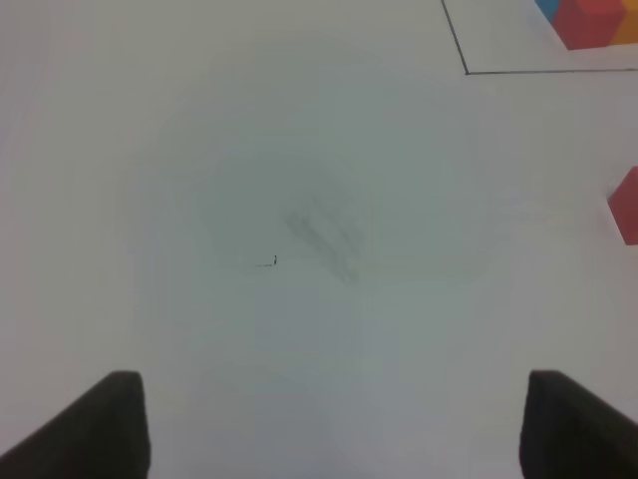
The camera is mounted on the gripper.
camera to pixel [535, 135] distance pls
I need it in cm. roughly 47.6 cm
Looking at this photo, is pixel [494, 416] or pixel [171, 128] farther from where the picture was taken? pixel [171, 128]
What is the distance between the camera and pixel [222, 244], in cm? roughly 40.5 cm
At what distance from the camera does pixel [613, 201] appear, in cm? roughly 43.0 cm
Quick check: how far is pixel [613, 201] from pixel [222, 244], in cm? roughly 27.4 cm
